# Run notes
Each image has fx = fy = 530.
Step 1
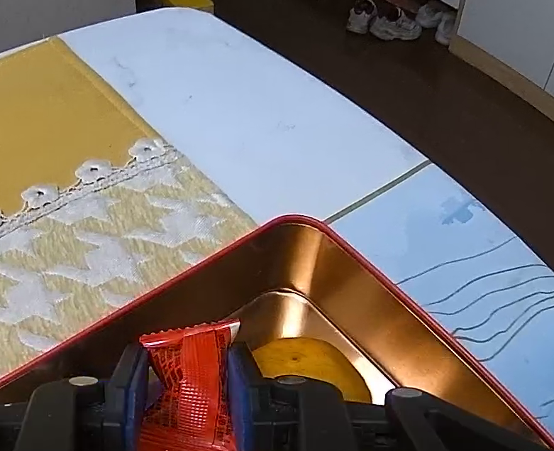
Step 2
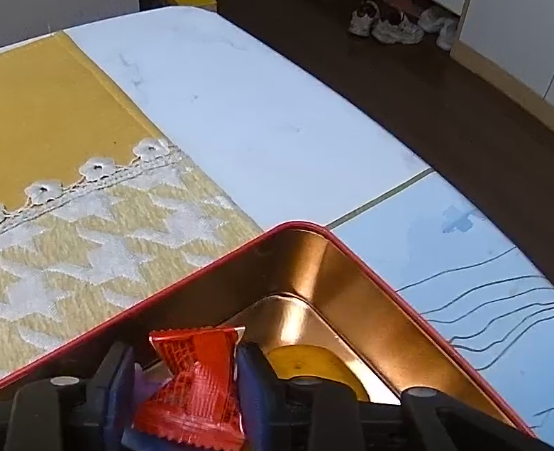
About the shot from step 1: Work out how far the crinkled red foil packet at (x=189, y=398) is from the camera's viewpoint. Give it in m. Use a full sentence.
Seen from the camera, the crinkled red foil packet at (x=189, y=398) lies at a depth of 0.130 metres.
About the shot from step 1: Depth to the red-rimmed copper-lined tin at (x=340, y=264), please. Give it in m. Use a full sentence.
The red-rimmed copper-lined tin at (x=340, y=264) appears at a camera distance of 0.203 metres.
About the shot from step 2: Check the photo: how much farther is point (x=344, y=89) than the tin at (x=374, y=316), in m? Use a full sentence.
Point (x=344, y=89) sits deeper in the scene than the tin at (x=374, y=316), by 1.478 metres.
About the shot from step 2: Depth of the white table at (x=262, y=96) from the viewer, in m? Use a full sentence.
From the lens, the white table at (x=262, y=96) is about 0.366 metres away.
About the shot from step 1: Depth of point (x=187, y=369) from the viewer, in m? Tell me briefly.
The depth at point (x=187, y=369) is 0.135 metres.
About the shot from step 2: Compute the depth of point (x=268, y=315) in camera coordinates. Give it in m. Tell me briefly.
The distance from the camera to point (x=268, y=315) is 0.236 metres.
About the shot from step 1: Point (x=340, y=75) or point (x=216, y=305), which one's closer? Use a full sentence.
Between point (x=216, y=305) and point (x=340, y=75), the lens is nearest to point (x=216, y=305).
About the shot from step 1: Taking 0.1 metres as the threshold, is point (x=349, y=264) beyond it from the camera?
Yes
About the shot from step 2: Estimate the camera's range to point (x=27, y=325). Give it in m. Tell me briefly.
Point (x=27, y=325) appears at a camera distance of 0.225 metres.
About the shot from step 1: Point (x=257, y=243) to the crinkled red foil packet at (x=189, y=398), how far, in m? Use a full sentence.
The distance separating point (x=257, y=243) and the crinkled red foil packet at (x=189, y=398) is roughly 0.082 metres.
